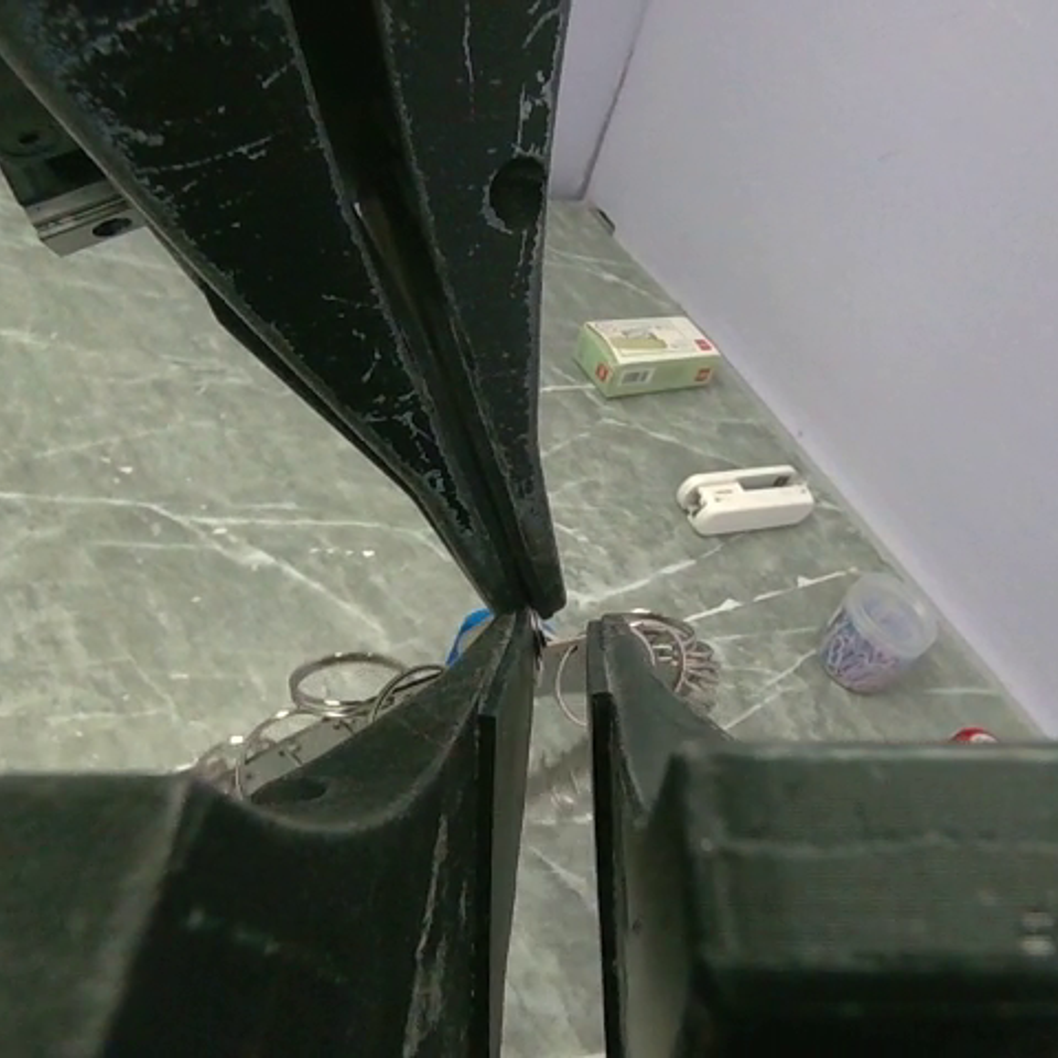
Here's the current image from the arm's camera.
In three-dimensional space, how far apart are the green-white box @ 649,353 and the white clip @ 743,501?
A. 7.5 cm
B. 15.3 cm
B
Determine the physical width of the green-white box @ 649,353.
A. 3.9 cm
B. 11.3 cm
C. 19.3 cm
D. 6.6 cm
D
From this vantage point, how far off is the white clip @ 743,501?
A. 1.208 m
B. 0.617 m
B
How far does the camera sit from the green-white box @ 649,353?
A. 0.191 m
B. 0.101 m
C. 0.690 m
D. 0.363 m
C
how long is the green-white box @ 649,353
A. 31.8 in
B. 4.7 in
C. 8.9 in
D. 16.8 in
B
